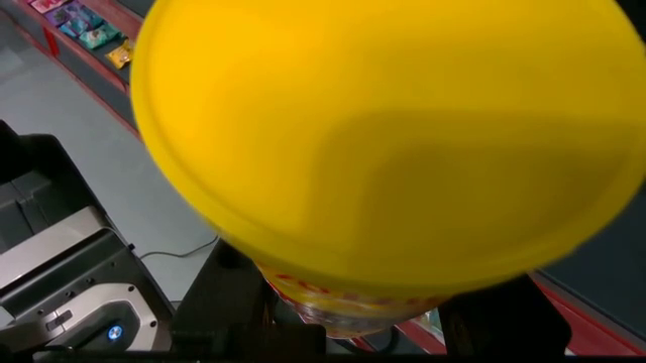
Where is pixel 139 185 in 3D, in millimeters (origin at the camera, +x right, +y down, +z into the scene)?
(-791, 10, 1441)

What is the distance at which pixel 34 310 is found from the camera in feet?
1.367

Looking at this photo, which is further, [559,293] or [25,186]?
[25,186]

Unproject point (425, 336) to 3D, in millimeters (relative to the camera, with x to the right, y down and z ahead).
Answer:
(199, 296, 642)

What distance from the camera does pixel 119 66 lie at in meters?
1.073

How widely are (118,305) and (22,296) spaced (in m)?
0.119

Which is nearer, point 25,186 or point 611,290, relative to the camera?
point 611,290

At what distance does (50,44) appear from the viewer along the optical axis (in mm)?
1682

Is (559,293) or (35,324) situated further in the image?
(35,324)

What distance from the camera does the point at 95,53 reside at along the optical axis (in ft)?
3.631

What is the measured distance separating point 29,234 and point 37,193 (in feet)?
0.207

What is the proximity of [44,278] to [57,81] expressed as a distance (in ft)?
5.921

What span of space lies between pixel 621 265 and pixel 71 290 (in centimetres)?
59.7

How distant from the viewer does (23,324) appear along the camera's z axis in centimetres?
39.9

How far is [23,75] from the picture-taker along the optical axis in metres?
1.780

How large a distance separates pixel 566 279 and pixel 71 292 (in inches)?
21.65

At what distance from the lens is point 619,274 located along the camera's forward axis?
0.916 ft

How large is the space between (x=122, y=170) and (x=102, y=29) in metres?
0.598

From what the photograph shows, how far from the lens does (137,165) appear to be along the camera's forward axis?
1.485m

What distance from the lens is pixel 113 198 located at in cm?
141.3

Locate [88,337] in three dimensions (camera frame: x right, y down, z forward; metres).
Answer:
(-0.286, 0.189, 0.407)
